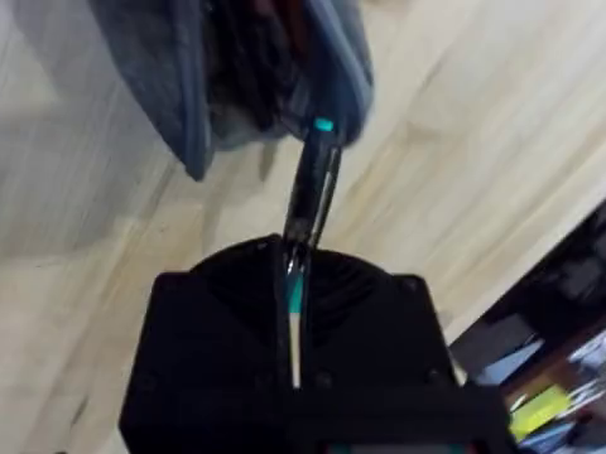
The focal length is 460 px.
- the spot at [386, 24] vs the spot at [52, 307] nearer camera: The spot at [386, 24]
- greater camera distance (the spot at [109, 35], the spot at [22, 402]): The spot at [22, 402]
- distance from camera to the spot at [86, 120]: 0.244 metres
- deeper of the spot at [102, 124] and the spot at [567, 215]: The spot at [567, 215]
